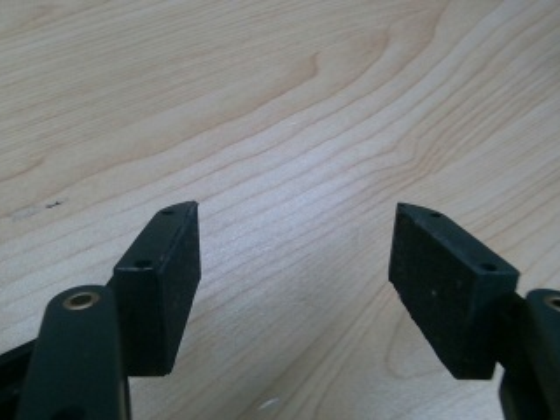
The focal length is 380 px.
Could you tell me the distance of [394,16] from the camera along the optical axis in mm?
221

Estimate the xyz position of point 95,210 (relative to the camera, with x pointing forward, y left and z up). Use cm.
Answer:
(12.9, 6.5, 0.0)

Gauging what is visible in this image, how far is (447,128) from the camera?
0.176m

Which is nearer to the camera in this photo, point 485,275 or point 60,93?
point 485,275

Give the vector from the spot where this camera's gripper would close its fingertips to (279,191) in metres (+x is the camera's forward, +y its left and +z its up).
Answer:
(0.031, 0.004, 0.015)

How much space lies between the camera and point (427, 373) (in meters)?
0.118

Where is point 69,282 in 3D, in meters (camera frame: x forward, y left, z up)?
(0.115, 0.066, -0.023)

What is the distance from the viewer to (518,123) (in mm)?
185

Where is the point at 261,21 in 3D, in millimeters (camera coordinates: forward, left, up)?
(201, 10, 100)

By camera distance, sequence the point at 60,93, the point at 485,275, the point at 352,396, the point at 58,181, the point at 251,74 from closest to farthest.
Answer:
the point at 485,275 < the point at 352,396 < the point at 58,181 < the point at 60,93 < the point at 251,74

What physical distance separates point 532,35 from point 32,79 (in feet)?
0.884

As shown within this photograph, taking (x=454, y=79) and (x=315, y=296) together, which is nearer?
(x=315, y=296)

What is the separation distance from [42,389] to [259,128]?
0.423ft

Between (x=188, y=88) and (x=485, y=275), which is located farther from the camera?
(x=188, y=88)

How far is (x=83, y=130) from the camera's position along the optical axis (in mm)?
147

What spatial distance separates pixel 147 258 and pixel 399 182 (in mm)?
113

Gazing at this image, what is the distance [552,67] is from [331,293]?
191mm

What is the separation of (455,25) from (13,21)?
0.236 metres

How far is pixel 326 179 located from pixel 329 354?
66 mm

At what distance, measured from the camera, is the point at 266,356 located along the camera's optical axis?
113 millimetres

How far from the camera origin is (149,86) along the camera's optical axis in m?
0.164

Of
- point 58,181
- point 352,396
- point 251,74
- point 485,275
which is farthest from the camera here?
point 251,74

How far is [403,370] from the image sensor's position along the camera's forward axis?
0.117 m

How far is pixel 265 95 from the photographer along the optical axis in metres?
0.171

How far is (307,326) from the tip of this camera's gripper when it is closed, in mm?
30

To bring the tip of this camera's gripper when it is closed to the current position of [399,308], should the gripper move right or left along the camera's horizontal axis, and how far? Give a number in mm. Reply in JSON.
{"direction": "right", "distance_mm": 36}

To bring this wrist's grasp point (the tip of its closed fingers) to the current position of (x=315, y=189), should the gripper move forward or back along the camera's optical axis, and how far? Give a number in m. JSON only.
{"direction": "forward", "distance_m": 0.034}
